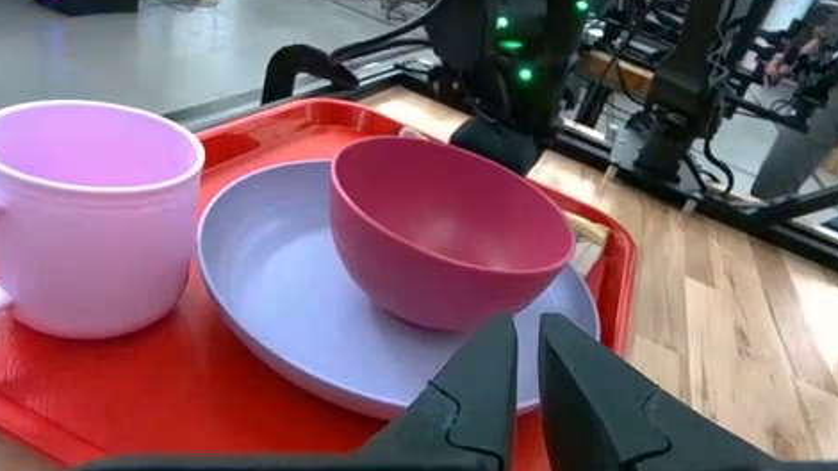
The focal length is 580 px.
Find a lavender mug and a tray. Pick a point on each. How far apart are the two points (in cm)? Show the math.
Lavender mug: at (90, 166), depth: about 29.3 cm
Tray: at (164, 389), depth: about 27.1 cm
Gap across the image: about 12.0 cm
Depth gap = 29.3 - 27.1 = 2.2 cm
Straight-line distance = sqrt(gap across the image^2 + depth gap^2) = sqrt(12.0^2 + 2.2^2) = 12.2 cm
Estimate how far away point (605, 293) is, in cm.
46.6
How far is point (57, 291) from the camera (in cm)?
25.0
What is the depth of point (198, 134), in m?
0.447
